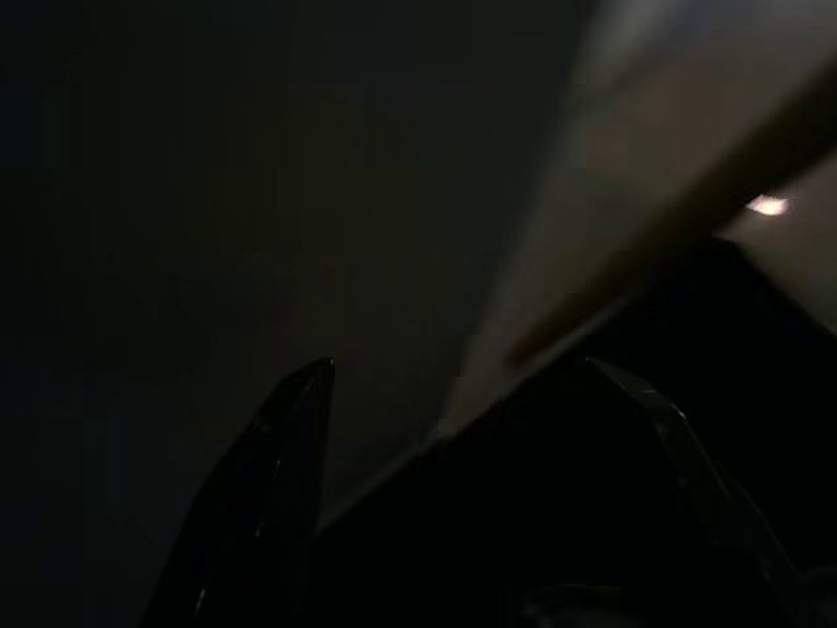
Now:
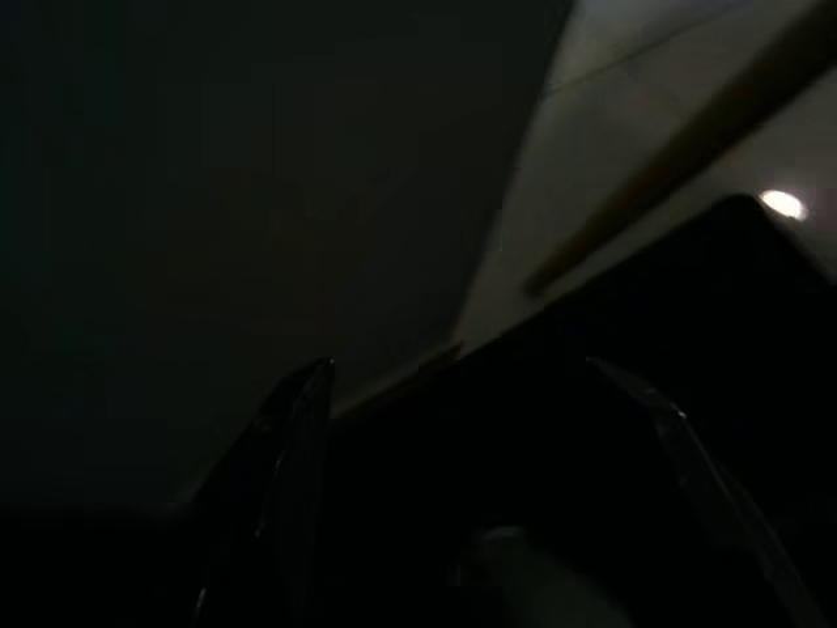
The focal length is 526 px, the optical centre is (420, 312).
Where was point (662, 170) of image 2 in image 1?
[634, 260]
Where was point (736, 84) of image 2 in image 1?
[703, 182]
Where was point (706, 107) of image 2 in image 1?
[674, 201]
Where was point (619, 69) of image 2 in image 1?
[583, 115]
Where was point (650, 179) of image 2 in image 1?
[622, 267]
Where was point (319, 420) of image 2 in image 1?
on the gripper
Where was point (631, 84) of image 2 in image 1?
[596, 130]
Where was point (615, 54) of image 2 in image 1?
[578, 99]
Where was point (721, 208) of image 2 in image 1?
[699, 255]
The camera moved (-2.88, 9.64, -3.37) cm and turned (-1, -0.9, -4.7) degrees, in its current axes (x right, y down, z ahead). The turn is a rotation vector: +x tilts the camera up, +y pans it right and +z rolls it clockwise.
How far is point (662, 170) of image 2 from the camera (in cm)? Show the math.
In image 1: (634, 260)
Lens distortion: small
Corrected for the turn = (634, 260) rotated by (1, 0.9, 4.7) degrees = (648, 269)
Parallax in y = 269 − 170 = 99 px
Pixels from centre = 269 − 312 = -43 px
Depth = (focal length × move down − pixels from centre × move ahead) ÷ parallax = (526 × 9.64 − (-43) × (-3.37)) ÷ 99 = (5070.64 − 144.91) ÷ 99 = 4925.73 ÷ 99 = 49.8 cm
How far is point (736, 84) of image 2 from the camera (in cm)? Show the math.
In image 1: (703, 182)
Lens distortion: small
Corrected for the turn = (703, 182) rotated by (1, 0.9, 4.7) degrees = (725, 195)
Parallax in y = 195 − 84 = 111 px
Pixels from centre = 195 − 312 = -117 px
Depth = (focal length × move down − pixels from centre × move ahead) ÷ parallax = (526 × 9.64 − (-117) × (-3.37)) ÷ 111 = (5070.64 − 394.29) ÷ 111 = 4676.35 ÷ 111 = 42.1 cm
